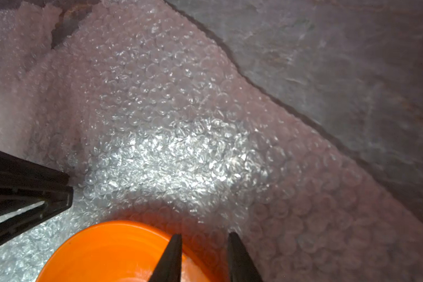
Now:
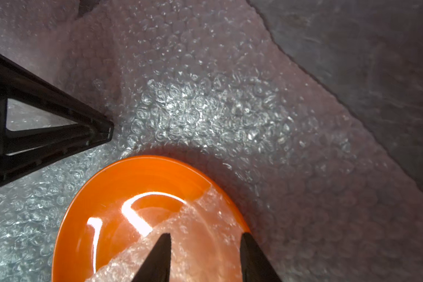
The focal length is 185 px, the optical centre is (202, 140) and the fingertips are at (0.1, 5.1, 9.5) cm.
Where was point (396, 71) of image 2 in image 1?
[400, 117]
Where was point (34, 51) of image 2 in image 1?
[3, 105]
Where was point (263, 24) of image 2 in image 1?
[227, 59]
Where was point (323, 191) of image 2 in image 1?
[319, 250]
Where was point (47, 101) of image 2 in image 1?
out of view
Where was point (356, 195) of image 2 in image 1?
[363, 254]
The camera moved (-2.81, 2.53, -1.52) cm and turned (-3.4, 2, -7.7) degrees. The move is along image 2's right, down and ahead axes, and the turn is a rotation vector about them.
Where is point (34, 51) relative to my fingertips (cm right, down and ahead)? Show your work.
In image 1: (3, 105)
Lens distortion: small
Corrected for the turn = (3, 105) rotated by (3.4, -2, 7.7) degrees = (-8, 63)
Parallax in x = -8 - 34 = -42 px
Pixels from centre = -8 - 202 = -210 px
Depth = (focal length * move right - pixels from centre * move ahead) / parallax = (185 * (-2.81) - (-210) * (-1.52)) / (-42) = (-519.85 - 319.2) / (-42) = -839.05 / (-42) = 20.0 cm
Right of the camera ≈ -18.2 cm
Down from the camera ≈ -9.0 cm
Offset = (right, down, depth) - fingertips = (-18.2, -9.0, 20.0) - (0.1, 5.1, 9.5) = (-18.3, -14.1, 10.5) cm
Is that point where the fingertips would close? no
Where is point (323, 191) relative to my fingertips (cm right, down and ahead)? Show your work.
In image 1: (319, 250)
Lens distortion: small
Corrected for the turn = (319, 250) rotated by (3.4, -2, 7.7) degrees = (292, 247)
Parallax in y = 247 - 191 = 56 px
Pixels from centre = 247 - 140 = 107 px
Depth = (focal length * move down - pixels from centre * move ahead) / parallax = (185 * 2.53 - 107 * (-1.52)) / 56 = (468.05 - (-162.64)) / 56 = 630.69 / 56 = 11.3 cm
Right of the camera ≈ 7.4 cm
Down from the camera ≈ 2.9 cm
Offset = (right, down, depth) - fingertips = (7.4, 2.9, 11.3) - (0.1, 5.1, 9.5) = (7.3, -2.2, 1.8) cm
Is that point where the fingertips would close? no
